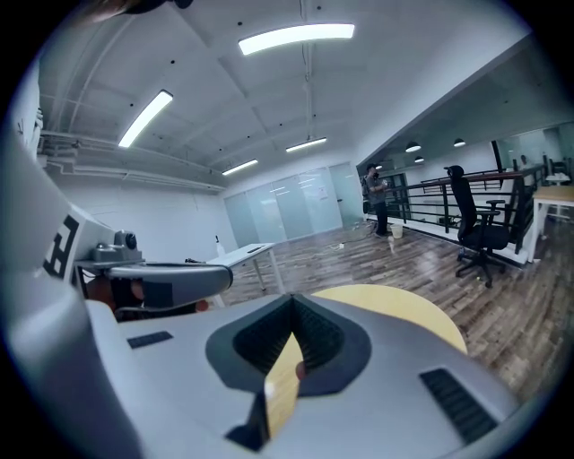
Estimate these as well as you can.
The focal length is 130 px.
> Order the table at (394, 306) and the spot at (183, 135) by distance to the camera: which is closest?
the table at (394, 306)
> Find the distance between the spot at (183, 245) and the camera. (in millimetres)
3312 mm
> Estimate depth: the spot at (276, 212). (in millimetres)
5188 mm
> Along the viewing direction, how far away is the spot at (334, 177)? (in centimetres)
484.5 cm
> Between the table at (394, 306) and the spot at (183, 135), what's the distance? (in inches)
182.9 in
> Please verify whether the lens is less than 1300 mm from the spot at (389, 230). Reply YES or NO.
NO
